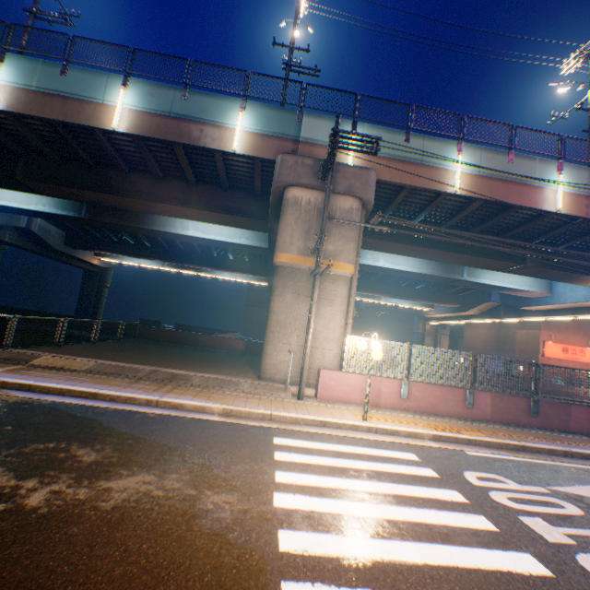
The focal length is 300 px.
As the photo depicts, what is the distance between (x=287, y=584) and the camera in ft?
8.96

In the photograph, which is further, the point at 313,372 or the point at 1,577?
the point at 313,372

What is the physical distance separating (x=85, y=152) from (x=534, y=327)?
134ft

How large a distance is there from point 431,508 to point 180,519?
359 centimetres

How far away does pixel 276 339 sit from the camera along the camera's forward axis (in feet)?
37.0

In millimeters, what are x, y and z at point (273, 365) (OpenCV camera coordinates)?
(-820, 2671, 11172)

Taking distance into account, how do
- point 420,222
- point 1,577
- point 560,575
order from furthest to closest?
point 420,222 → point 560,575 → point 1,577

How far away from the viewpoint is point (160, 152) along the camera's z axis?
1405 cm

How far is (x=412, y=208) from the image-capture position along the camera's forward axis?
15695 millimetres

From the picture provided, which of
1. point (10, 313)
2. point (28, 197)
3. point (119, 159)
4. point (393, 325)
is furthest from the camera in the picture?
point (393, 325)

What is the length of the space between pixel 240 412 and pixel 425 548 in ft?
16.1

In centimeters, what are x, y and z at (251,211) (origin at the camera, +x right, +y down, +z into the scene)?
(-238, -453, 1603)

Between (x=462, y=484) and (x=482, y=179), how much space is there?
13.3 m

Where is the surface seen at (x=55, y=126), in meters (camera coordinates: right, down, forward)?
(-10.26, -7.21, 12.65)

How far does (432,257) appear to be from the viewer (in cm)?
1819

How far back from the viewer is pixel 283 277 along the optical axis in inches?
456

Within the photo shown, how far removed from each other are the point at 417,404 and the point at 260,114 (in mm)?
13274

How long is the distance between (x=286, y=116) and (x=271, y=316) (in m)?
8.92

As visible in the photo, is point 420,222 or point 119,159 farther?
point 420,222

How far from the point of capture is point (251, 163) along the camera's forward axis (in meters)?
13.7

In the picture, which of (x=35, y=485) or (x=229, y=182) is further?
(x=229, y=182)

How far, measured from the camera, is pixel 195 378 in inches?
380

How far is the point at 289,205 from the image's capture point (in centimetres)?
1192
